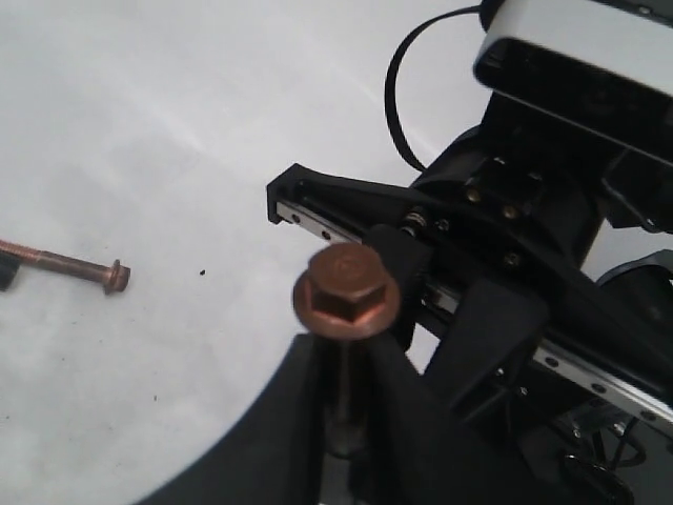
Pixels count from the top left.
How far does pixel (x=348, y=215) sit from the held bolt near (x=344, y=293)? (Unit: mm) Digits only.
117

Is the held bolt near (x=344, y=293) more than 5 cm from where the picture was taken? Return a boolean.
True

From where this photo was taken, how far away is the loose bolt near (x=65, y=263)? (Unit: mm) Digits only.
280

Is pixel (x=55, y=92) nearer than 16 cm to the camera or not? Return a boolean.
False

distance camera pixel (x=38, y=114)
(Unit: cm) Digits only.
34.5

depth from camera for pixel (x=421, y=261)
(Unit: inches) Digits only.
6.9

